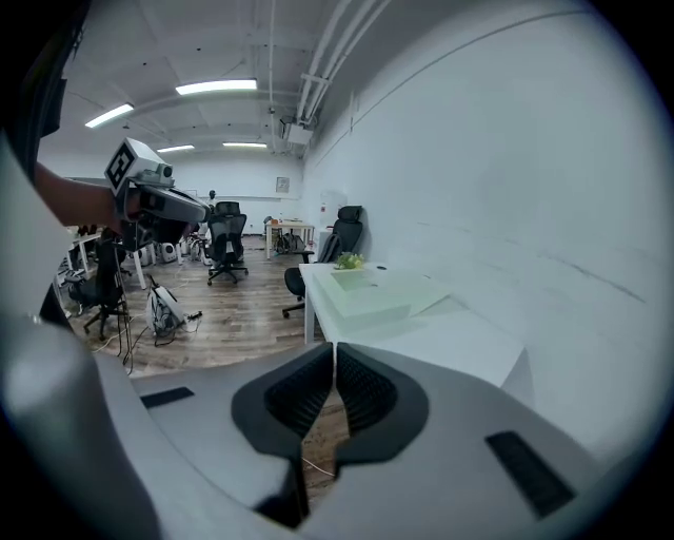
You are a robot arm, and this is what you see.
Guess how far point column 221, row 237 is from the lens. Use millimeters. Point column 221, row 237 sits about 2088 mm away.
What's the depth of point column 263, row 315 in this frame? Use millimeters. About 1523 mm from the camera.
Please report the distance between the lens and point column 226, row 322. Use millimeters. That's 1317 mm.
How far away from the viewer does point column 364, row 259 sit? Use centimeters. 139.5 cm from the camera.
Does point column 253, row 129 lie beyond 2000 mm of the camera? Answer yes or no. Yes
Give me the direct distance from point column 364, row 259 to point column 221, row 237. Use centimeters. About 216.0 cm.
